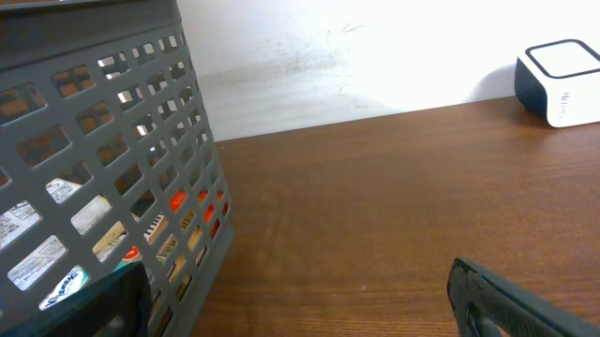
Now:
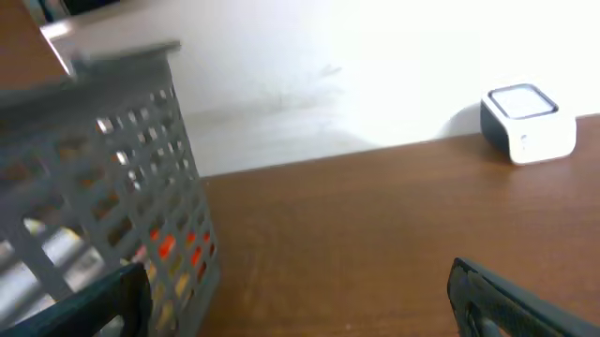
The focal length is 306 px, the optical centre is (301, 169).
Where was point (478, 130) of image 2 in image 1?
[512, 92]
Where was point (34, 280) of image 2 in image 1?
[37, 218]
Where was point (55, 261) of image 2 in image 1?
[60, 202]
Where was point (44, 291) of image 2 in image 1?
[50, 233]
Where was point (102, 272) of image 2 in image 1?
[111, 219]
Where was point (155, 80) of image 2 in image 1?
[162, 20]
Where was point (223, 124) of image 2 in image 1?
[238, 86]
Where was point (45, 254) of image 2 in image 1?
[50, 195]
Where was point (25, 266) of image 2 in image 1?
[28, 204]
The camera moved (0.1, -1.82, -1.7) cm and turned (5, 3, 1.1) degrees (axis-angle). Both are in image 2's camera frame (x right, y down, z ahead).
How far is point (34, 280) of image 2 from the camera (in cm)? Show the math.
In image 1: (37, 218)
Lens distortion: small
With the camera's turn undone = (37, 218) rotated by (-5, -3, -1.1) degrees = (3, 255)
Parallax in x = 3 - 34 = -31 px
Pixels from centre = 3 - 301 = -298 px
Depth = (focal length × move right - pixels from centre × move ahead) / parallax = (306 × 0.1 - (-298) × (-1.7)) / (-31) = (30.6 - 506.6) / (-31) = -476 / (-31) = 15.4 cm
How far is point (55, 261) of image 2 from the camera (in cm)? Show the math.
In image 1: (60, 202)
Lens distortion: small
With the camera's turn undone = (60, 202) rotated by (-5, -3, -1.1) degrees = (30, 237)
Parallax in x = 30 - 55 = -25 px
Pixels from centre = 30 - 301 = -271 px
Depth = (focal length × move right - pixels from centre × move ahead) / parallax = (306 × 0.1 - (-271) × (-1.7)) / (-25) = (30.6 - 460.7) / (-25) = -430.1 / (-25) = 17.2 cm
